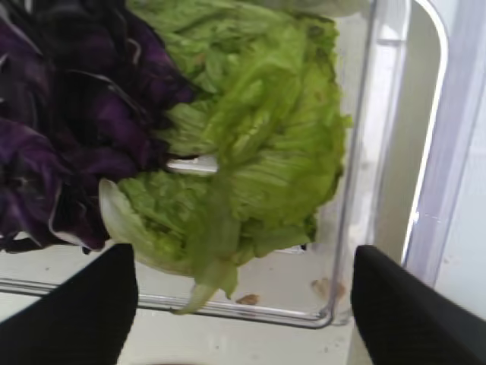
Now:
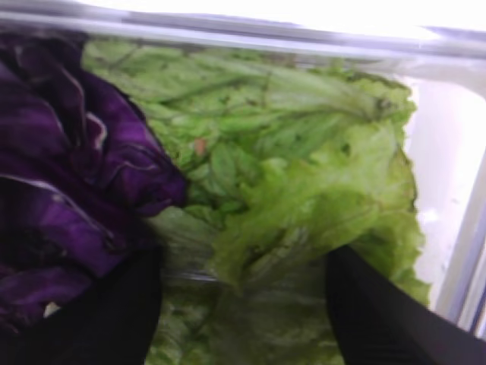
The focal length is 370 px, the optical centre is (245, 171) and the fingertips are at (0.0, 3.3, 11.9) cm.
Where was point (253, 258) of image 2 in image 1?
[234, 139]
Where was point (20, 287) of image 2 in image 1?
[83, 159]
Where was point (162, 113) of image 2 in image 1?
[175, 38]
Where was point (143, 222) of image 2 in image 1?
[163, 115]
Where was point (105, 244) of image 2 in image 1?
[138, 123]
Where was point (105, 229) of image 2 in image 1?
[140, 107]
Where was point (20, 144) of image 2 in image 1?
[87, 58]
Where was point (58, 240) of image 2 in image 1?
[108, 129]
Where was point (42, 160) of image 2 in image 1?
[101, 71]
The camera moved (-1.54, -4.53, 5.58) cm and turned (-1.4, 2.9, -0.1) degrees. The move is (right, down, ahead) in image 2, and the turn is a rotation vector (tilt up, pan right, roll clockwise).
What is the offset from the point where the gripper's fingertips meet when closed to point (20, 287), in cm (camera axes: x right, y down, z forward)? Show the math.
In image 1: (83, 159)
Lens distortion: small
With the camera's turn undone = (83, 159) rotated by (1.4, -2.9, 0.1) degrees = (60, 149)
Shift in y = 149 - 287 = -138 px
Pixels from centre = 149 - 171 = -22 px
Depth = (focal length * move down - pixels from centre * move ahead) / shift = (370 * (-4.53) - (-22) * 5.58) / (-138) = (-1676.1 - (-122.76)) / (-138) = -1553.34 / (-138) = 11.3 cm
Right of the camera = (x - centre x) * depth / focal length = (20 - 245) * 11.3 / 370 = -6.9 cm
Down from the camera = (y - centre y) * depth / focal length = (287 - 171) * 11.3 / 370 = 3.5 cm
From the fingertips = (right, down, depth) - fingertips = (-6.9, 3.5, 11.3) - (0.0, 3.3, 11.9) = (-6.9, 0.2, -0.6) cm
If I closed now, would that point be between the fingertips? no
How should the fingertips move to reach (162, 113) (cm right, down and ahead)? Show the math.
In image 1: (175, 38)
Lens distortion: small
With the camera's turn undone = (175, 38) rotated by (1.4, -2.9, 0.1) degrees = (155, 26)
Shift in y = 26 - 113 = -87 px
Pixels from centre = 26 - 171 = -145 px
Depth = (focal length * move down - pixels from centre * move ahead) / shift = (370 * (-4.53) - (-145) * 5.58) / (-87) = (-1676.1 - (-809.1)) / (-87) = -867 / (-87) = 10.0 cm
Right of the camera = (x - centre x) * depth / focal length = (162 - 245) * 10.0 / 370 = -2.2 cm
Down from the camera = (y - centre y) * depth / focal length = (113 - 171) * 10.0 / 370 = -1.6 cm
From the fingertips = (right, down, depth) - fingertips = (-2.2, -1.6, 10.0) - (0.0, 3.3, 11.9) = (-2.2, -4.9, -1.9) cm
If I closed now, would that point be between the fingertips? no
